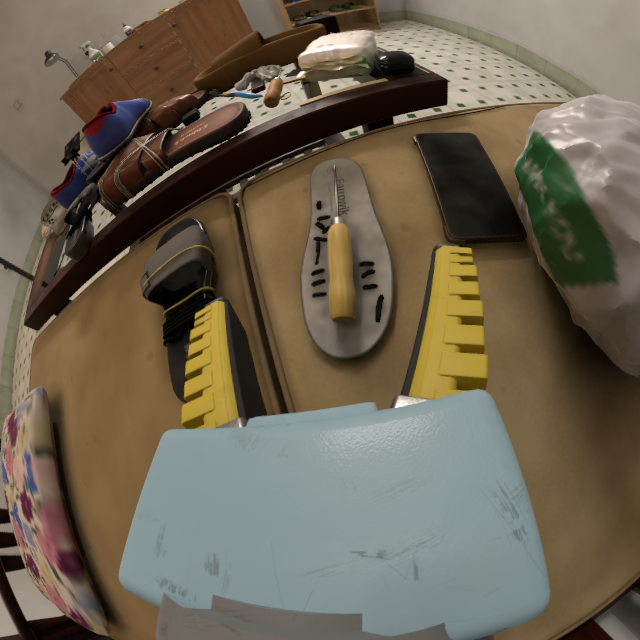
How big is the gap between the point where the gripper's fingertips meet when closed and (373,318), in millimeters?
73

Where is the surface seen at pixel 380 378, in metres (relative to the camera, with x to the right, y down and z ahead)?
(0.044, 0.042, 0.193)

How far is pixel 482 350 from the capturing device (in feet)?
0.220

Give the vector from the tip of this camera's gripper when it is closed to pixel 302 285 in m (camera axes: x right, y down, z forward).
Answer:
(-0.020, -0.015, 0.088)

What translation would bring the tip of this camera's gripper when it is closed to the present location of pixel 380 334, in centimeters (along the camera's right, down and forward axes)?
(3.8, 2.4, 5.8)

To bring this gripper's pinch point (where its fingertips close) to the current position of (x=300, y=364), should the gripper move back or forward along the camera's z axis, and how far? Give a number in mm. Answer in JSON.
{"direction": "forward", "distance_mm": 73}

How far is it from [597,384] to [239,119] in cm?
46.6

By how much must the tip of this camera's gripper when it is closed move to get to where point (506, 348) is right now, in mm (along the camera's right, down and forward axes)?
(134, 35, 34)

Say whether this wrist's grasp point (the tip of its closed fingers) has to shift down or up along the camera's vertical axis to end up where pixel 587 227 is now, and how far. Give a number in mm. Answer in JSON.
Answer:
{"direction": "up", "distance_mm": 39}

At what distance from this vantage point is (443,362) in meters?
0.066

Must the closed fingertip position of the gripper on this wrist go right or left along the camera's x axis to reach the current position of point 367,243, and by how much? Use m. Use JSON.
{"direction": "right", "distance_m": 0.035}

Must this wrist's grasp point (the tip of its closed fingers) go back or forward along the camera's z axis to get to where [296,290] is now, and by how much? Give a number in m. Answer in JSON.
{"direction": "forward", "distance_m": 0.095}

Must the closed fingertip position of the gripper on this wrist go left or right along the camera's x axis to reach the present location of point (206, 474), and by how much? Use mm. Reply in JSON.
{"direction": "left", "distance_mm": 29}

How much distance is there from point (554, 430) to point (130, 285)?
0.475 meters

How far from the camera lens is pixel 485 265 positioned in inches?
7.78

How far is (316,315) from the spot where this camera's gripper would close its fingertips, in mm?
77

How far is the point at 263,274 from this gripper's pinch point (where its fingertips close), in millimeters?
129

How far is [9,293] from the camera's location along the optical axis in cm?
125.9

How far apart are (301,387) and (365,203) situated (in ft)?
0.568

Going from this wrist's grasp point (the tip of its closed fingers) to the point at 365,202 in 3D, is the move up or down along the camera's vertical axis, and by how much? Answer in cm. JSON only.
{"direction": "up", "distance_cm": 9.7}
